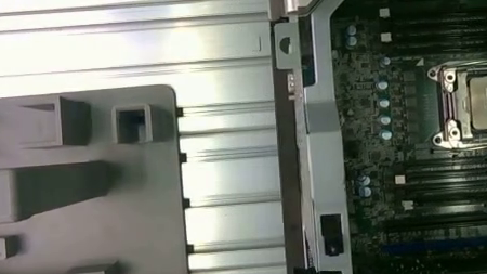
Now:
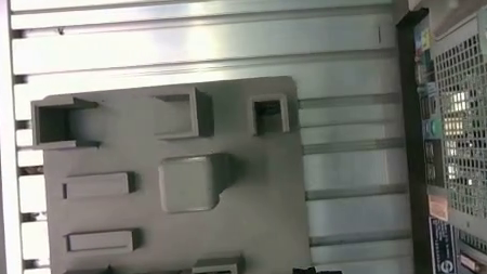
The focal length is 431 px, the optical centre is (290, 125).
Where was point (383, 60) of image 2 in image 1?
[266, 67]
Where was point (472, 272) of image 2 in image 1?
out of view
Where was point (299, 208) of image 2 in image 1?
[175, 216]
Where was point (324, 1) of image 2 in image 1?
[204, 10]
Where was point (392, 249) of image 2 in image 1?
[269, 257]
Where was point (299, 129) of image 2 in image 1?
[177, 137]
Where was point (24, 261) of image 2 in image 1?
out of view
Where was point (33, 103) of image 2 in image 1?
out of view
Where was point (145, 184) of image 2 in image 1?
hidden
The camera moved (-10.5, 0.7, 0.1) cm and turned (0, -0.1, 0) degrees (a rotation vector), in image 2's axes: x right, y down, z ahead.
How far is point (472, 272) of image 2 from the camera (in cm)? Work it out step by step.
Match in image 1: out of view, so can't triangulate
Depth ~ 31.2 cm
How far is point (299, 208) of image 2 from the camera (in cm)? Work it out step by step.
Match in image 1: (175, 216)
Lens distortion: small
Corrected for the turn = (175, 216) rotated by (0, 0.1, 0) degrees = (176, 216)
Parallax in x = 176 - 299 = -123 px
Pixels from centre = 176 - 290 = -114 px
Depth = (focal length * move right - pixels from centre * move ahead) / parallax = (431 * (-10.5) - (-114) * 0.1) / (-123) = (-4525.5 - (-11.4)) / (-123) = -4514.1 / (-123) = 36.7 cm
